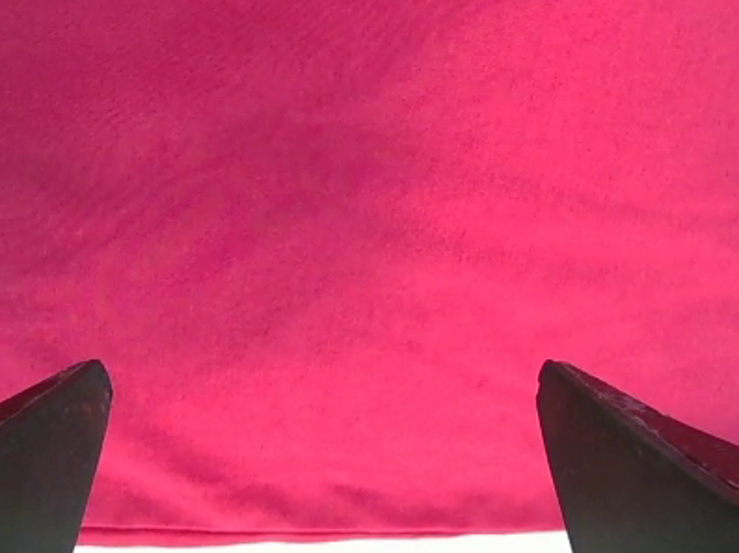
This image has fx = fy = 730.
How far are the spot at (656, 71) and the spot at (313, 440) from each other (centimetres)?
about 13.6 centimeters

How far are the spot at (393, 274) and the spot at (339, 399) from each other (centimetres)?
about 4.0 centimeters

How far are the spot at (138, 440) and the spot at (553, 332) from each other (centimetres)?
about 12.4 centimeters

